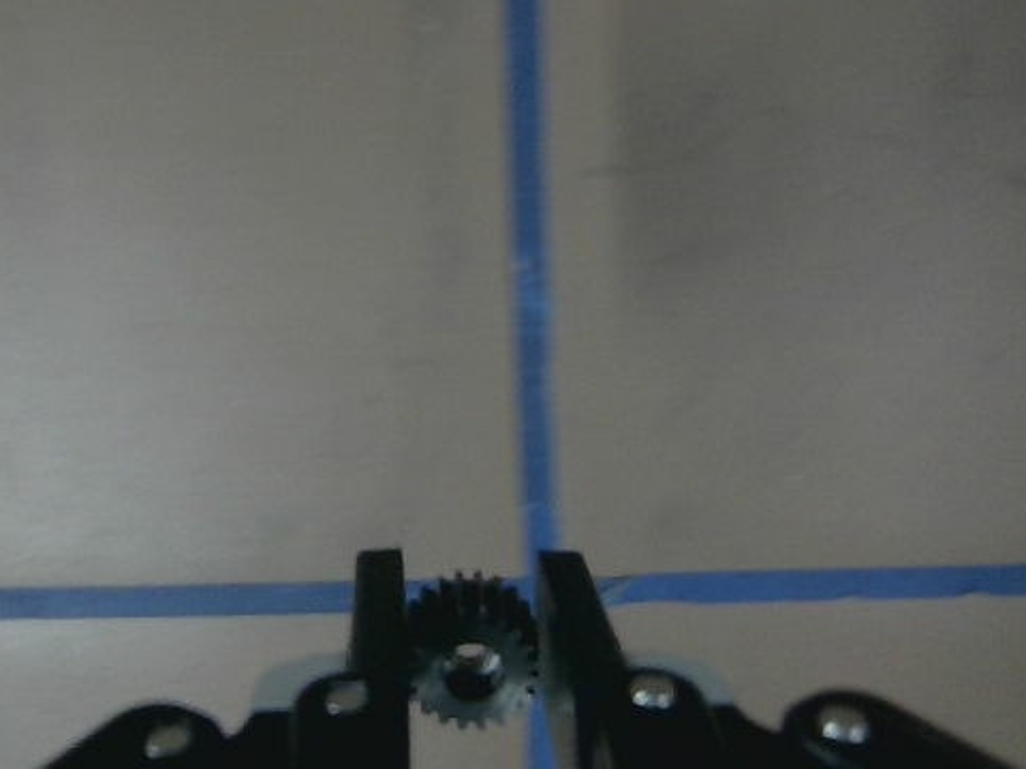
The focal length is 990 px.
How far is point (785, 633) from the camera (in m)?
0.285
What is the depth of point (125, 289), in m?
0.268
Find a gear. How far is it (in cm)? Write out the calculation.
Pixel: (473, 635)
Edges: (469, 579), (479, 728)
Size in pixels = √((479 - 469)² + (728 - 579)²) = 149 px
Actual size ≈ 2.0 cm
Distance = focal length · actual size / size in pixels = 990 · 2.0 / 149 = 13.3 cm
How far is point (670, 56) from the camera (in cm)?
25.7
